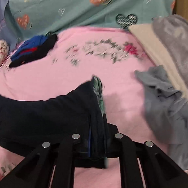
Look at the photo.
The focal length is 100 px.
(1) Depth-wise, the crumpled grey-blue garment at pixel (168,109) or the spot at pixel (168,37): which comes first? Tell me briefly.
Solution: The crumpled grey-blue garment at pixel (168,109), by the look of it.
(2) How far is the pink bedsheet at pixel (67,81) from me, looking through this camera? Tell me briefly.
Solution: It's roughly 30.6 centimetres from the lens.
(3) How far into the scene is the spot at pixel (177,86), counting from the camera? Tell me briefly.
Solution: Looks like 20.3 centimetres.
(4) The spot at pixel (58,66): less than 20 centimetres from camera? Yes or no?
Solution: no
